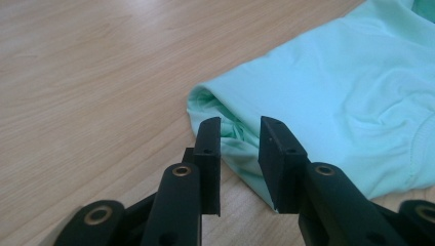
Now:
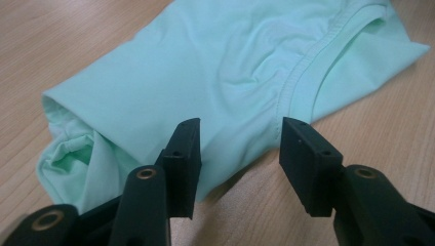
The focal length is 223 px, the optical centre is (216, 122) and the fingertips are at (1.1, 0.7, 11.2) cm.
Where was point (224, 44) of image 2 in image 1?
[351, 82]
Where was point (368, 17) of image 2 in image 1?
out of view
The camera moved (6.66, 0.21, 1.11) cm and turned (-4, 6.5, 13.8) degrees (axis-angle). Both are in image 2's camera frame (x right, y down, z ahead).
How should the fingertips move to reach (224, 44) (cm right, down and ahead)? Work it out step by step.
In image 1: (351, 82)
Lens distortion: small
With the camera's turn undone = (351, 82) rotated by (4, -6.5, -13.8) degrees = (307, 41)
Shift in x = 307 - 224 = 83 px
Pixels from centre = 307 - 216 = 91 px
Depth = (focal length * move right - pixels from centre * move ahead) / shift = (223 * 6.66 - 91 * 1.11) / 83 = (1485.18 - 101.01) / 83 = 1384.17 / 83 = 16.7 cm
Right of the camera = (x - centre x) * depth / focal length = (224 - 216) * 16.7 / 223 = 0.6 cm
Down from the camera = (y - centre y) * depth / focal length = (44 - 122) * 16.7 / 223 = -5.8 cm
From the fingertips = (right, down, depth) - fingertips = (0.6, -5.8, 16.7) - (1.1, 0.7, 11.2) = (-0.5, -6.5, 5.5) cm
Between the fingers? no
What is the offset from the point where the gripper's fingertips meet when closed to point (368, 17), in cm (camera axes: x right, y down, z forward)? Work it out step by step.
In image 1: out of view, so can't triangulate
Depth: about 16.2 cm
Right of the camera: about 11.2 cm
Down from the camera: about -7.7 cm
From the fingertips = (right, down, depth) - fingertips = (11.2, -7.7, 16.2) - (1.1, 0.7, 11.2) = (10.1, -8.4, 5.0) cm
Between the fingers? no
